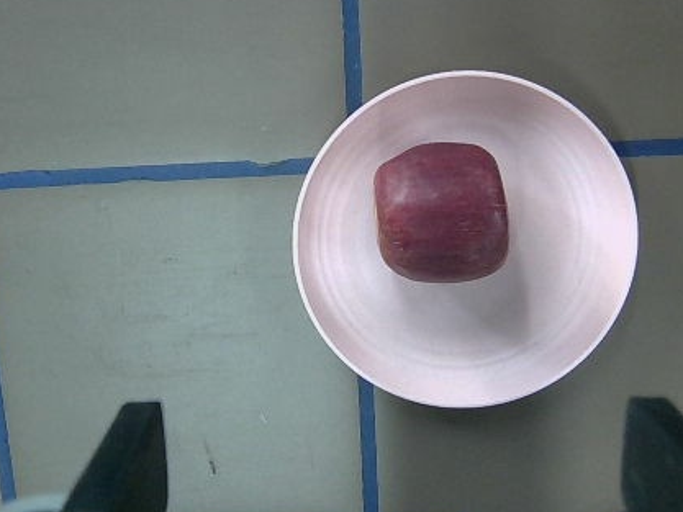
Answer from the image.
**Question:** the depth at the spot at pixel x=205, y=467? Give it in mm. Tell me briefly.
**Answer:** Close to 504mm.

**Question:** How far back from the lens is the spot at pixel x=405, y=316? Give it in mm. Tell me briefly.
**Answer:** Maybe 469mm.

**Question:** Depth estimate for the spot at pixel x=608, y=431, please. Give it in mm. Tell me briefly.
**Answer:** Roughly 491mm from the viewpoint.

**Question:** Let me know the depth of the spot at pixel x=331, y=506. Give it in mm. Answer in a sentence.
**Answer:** The depth is 508mm.

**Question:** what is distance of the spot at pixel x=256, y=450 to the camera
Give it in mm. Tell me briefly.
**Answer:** Around 501mm.

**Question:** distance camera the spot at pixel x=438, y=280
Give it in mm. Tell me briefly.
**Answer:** Approximately 410mm.

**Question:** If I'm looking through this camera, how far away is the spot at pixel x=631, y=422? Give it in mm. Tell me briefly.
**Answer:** 144mm or so.

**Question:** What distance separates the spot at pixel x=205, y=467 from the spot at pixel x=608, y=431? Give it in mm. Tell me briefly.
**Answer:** Just about 260mm.

